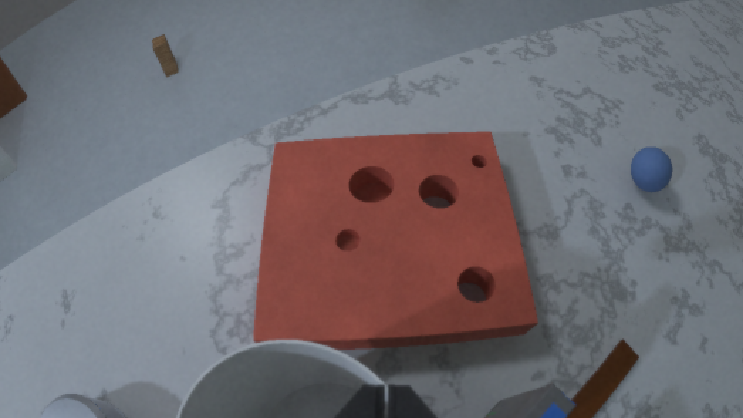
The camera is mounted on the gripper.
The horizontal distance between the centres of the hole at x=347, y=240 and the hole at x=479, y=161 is 112 mm.
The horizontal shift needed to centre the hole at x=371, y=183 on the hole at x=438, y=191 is 47 mm.
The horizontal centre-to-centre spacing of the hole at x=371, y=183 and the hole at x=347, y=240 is 46 mm.
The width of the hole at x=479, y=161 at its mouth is 12 mm.
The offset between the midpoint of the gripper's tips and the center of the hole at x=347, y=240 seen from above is 108 mm.
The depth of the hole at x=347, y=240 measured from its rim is 7 mm.
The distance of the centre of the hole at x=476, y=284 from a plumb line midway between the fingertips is 91 mm.
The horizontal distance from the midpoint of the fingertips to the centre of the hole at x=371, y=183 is 149 mm.
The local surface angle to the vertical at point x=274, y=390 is 5°.
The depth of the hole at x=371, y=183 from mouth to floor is 21 mm.
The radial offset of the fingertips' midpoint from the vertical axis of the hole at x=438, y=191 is 146 mm.
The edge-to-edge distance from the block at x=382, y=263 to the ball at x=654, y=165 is 128 mm.
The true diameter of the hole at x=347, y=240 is 16 mm.
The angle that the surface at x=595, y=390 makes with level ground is 1°.
